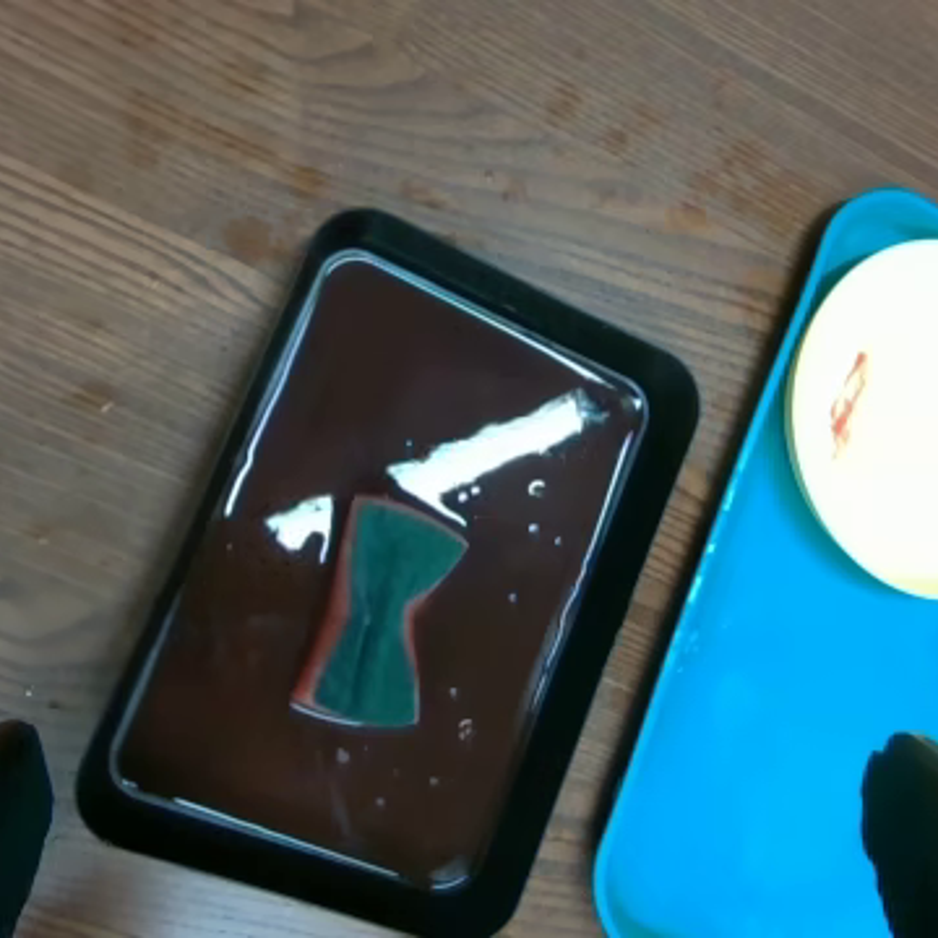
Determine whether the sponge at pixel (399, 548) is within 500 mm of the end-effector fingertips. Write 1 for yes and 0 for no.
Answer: 1
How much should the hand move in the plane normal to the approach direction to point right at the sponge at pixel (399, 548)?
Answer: left by 26 mm / down by 128 mm
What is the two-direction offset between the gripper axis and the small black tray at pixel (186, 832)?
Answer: left by 113 mm / down by 218 mm
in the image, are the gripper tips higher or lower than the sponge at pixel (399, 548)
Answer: lower
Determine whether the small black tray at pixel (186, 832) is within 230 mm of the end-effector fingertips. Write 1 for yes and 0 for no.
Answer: 0
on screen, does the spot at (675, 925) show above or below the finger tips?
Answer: below
